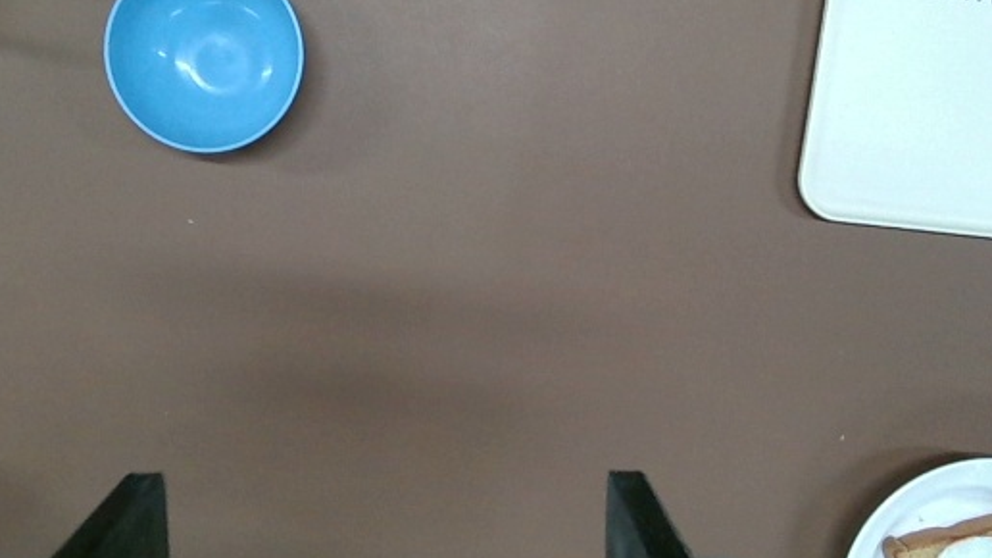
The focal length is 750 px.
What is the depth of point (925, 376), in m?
0.60
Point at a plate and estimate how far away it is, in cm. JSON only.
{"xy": [954, 493], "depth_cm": 58.7}
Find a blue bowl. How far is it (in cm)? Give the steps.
Pixel: (202, 31)
Edge pixels: (104, 51), (302, 51)
Span in the image = 302 - 104 = 198 px
True span ≈ 13.3 cm
Depth = focal length * true span / span in the image = 750 * 13.3 / 198 = 50.4 cm
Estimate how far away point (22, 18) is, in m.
0.55
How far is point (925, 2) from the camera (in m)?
0.57
